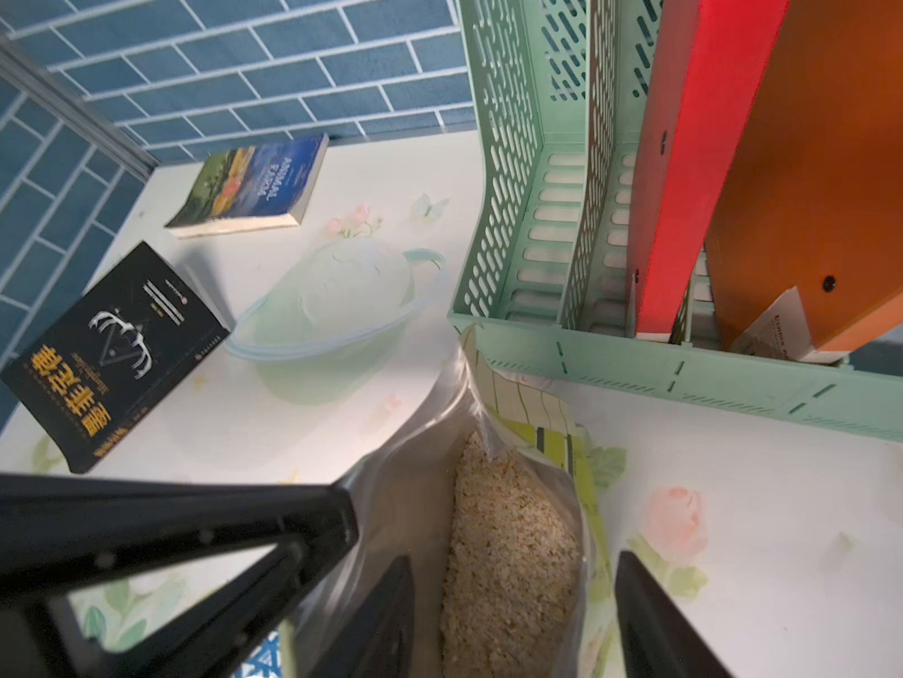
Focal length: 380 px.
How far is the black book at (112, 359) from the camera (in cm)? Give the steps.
True span ~ 15.2 cm
Opposite edges: (67, 311), (155, 405)
Span in pixels = sqrt((155 - 67)**2 + (405 - 311)**2) = 129 px
Distance from the camera = focal length * true span / span in pixels = 380 * 15.2 / 129 = 44.8 cm
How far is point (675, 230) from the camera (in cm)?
15.9
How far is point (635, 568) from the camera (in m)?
0.08
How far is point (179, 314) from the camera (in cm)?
45.0
